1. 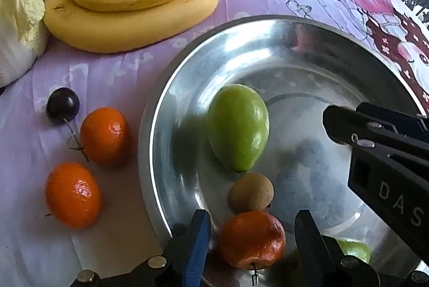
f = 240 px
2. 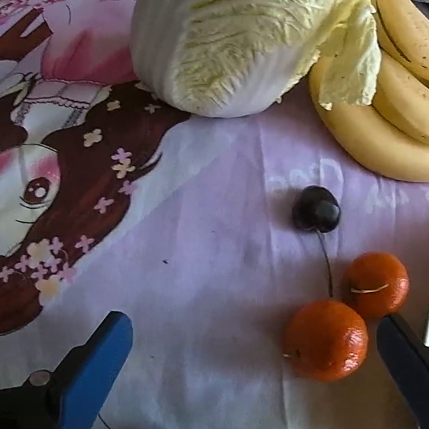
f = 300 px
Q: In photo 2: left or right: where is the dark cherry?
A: right
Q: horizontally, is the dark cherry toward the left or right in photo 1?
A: left
